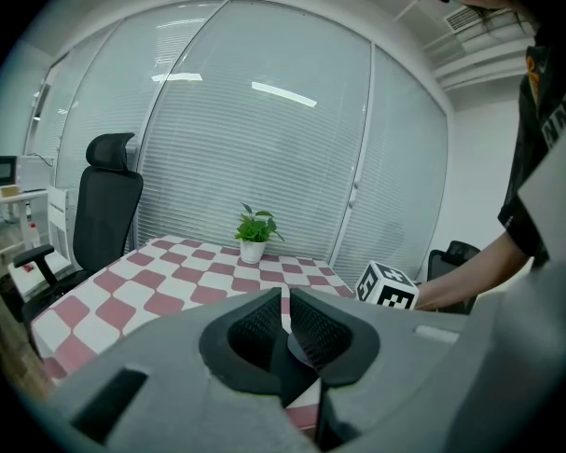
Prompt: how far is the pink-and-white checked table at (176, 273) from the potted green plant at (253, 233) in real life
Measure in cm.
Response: Roughly 28.6 cm

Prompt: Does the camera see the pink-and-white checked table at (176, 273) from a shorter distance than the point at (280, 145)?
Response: Yes

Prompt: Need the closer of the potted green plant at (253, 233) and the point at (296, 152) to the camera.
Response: The potted green plant at (253, 233)

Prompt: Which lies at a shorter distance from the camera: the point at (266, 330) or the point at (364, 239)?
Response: The point at (266, 330)

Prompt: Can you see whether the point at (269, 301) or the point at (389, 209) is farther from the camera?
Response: The point at (389, 209)

